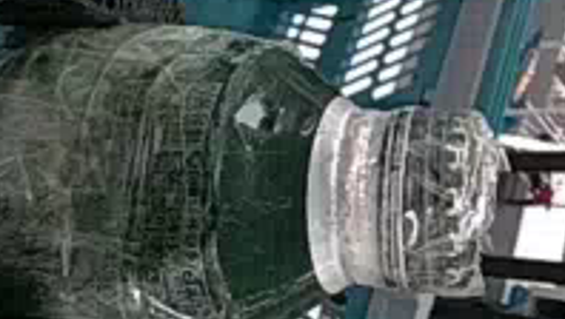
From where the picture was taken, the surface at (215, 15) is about 50cm away.
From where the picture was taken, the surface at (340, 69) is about 42cm away.
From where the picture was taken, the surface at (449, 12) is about 37cm away.
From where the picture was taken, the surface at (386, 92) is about 38cm away.
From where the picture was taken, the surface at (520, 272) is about 157cm away.
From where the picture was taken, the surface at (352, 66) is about 42cm away.
